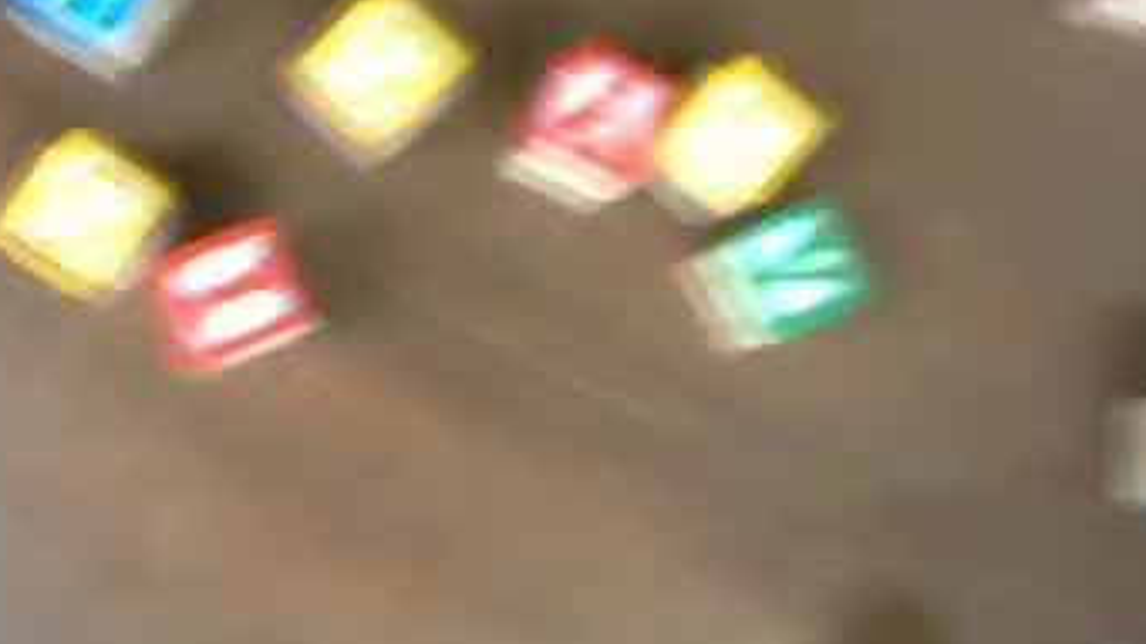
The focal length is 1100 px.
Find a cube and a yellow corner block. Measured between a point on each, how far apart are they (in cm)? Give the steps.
Cube: at (230, 301), depth ≈ 28.3 cm
Yellow corner block: at (82, 207), depth ≈ 28.4 cm
Difference across the image ≈ 4.6 cm
Depth difference = 28.4 - 28.3 = 0.1 cm
Distance = √(difference across the image² + depth difference²) = √(4.6² + 0.1²) = 4.6 cm
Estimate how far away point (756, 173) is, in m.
0.298
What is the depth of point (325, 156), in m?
0.318
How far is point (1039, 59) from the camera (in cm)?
32.8
